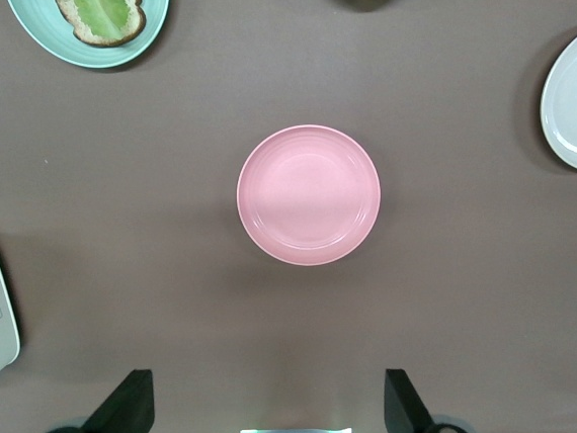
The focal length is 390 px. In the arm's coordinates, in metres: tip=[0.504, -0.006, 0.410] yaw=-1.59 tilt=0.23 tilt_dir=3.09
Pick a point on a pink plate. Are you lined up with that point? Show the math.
Pink plate: pixel (308, 184)
Spot straight below the gripper: (288, 184)
Offset right in the picture ≈ 0.028 m
Offset up in the picture ≈ -0.001 m
Picture right, in the arm's axes = (cos(yaw), sin(yaw)) = (cos(-1.59), sin(-1.59)) = (-0.019, -1.000)
Picture up, in the arm's axes = (-sin(yaw), cos(yaw)) = (1.000, -0.019)
Move = offset right × picture right + offset up × picture up = 0.028 × (-0.019, -1.000) + (-0.001) × (1.000, -0.019) = (-0.002, -0.028) m
New position = tip + move = (0.504, -0.006) + (-0.002, -0.028) = (0.502, -0.034) m
Length of the move = √((-0.002)² + (-0.028)²) = 0.028 m
Lined up (within 0.02 m)? 0.028 ≥ 0.02, so no
